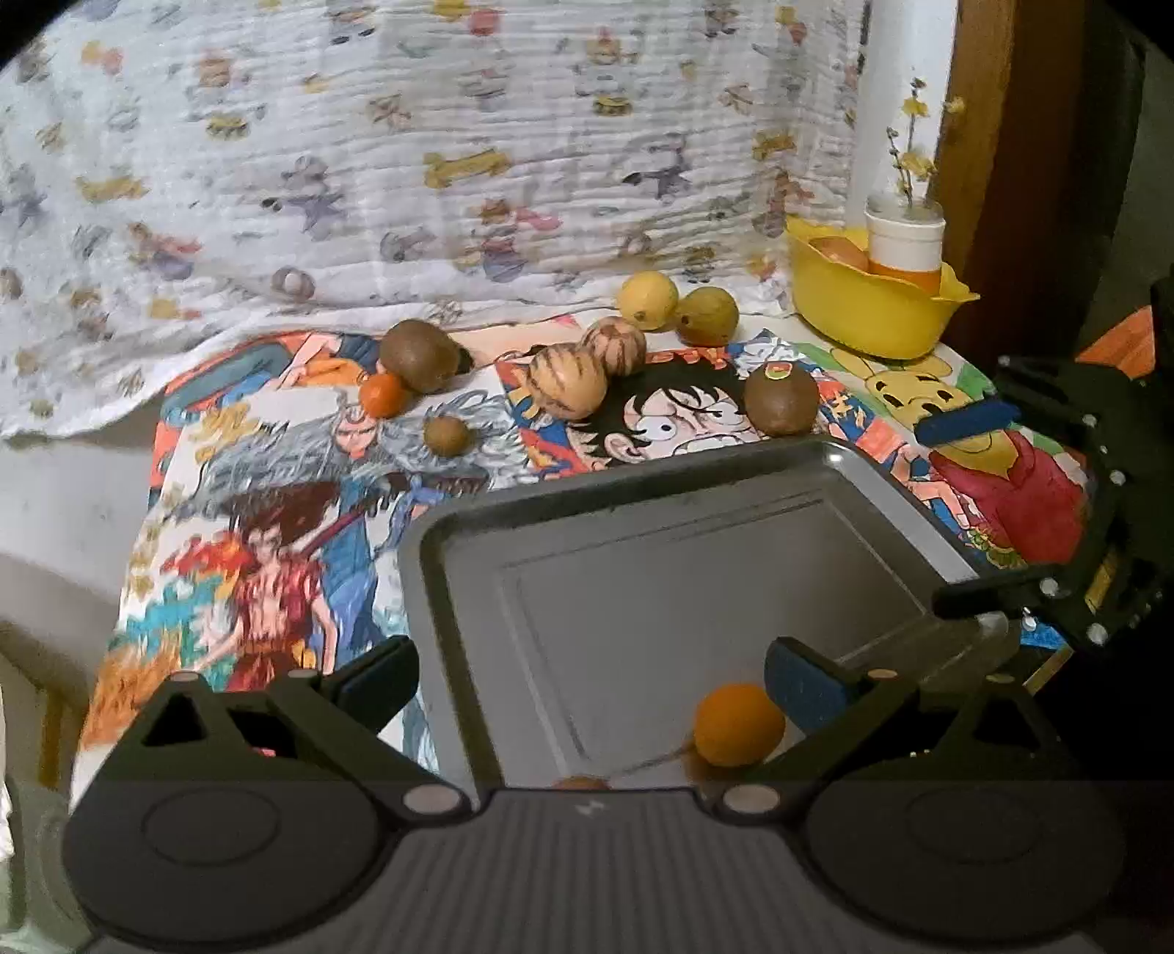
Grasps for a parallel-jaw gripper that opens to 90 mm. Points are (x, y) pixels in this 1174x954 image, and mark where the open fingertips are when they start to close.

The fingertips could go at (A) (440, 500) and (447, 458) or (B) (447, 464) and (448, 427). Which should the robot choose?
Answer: B

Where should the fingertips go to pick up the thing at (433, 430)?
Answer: [[409, 456], [484, 430]]

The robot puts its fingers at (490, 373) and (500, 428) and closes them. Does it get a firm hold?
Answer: No

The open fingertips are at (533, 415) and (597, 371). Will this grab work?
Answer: Yes

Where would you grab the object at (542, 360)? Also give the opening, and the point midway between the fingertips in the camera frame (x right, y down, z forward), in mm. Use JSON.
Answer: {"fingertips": [[503, 396], [626, 386]], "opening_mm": 86, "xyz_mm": [-18, -81, 364]}

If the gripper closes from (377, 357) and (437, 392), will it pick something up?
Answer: Yes

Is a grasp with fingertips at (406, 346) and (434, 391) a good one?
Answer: Yes

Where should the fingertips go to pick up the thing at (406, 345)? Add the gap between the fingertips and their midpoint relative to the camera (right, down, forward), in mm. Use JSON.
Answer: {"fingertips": [[375, 357], [457, 385]], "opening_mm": 88, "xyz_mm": [-133, -103, 378]}

